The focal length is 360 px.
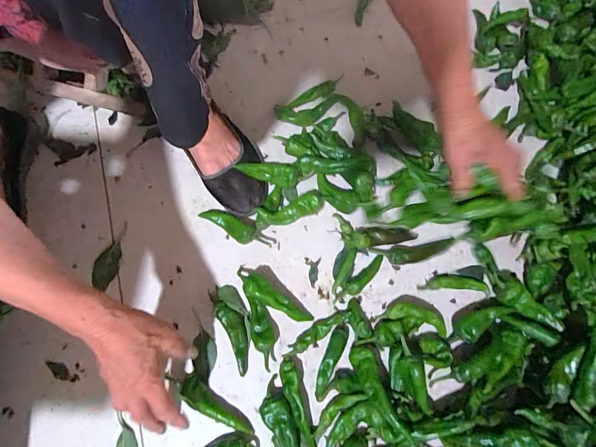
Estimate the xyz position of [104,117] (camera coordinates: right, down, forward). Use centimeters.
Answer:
(-31.9, -17.4, 57.2)

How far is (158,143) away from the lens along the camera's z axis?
0.559 m

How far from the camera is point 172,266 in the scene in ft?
1.633

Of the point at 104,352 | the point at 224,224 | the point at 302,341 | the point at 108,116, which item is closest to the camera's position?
the point at 104,352

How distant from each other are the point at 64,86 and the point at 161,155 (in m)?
0.212

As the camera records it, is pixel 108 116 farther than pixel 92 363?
Yes

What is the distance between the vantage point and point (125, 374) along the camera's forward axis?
348 mm

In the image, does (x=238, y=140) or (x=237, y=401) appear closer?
(x=237, y=401)

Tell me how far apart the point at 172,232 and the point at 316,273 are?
0.710 feet

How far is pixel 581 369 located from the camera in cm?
38.3

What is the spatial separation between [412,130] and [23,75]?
633mm

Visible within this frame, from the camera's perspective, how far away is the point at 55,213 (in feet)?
1.750

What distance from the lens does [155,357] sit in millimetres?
355

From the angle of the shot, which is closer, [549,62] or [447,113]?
[447,113]

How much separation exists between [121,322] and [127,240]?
21.3 centimetres

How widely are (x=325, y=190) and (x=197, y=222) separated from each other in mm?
191

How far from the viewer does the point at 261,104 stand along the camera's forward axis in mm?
580

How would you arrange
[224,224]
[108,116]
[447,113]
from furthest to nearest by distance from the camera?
[108,116]
[224,224]
[447,113]

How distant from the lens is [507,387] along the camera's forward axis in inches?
17.23

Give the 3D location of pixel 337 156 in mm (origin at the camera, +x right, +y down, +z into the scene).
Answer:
(58, -99, 518)

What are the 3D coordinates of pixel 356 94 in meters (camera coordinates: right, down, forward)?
(0.095, -0.212, 0.577)

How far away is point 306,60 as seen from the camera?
0.602m

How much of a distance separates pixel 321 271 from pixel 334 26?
1.440 feet
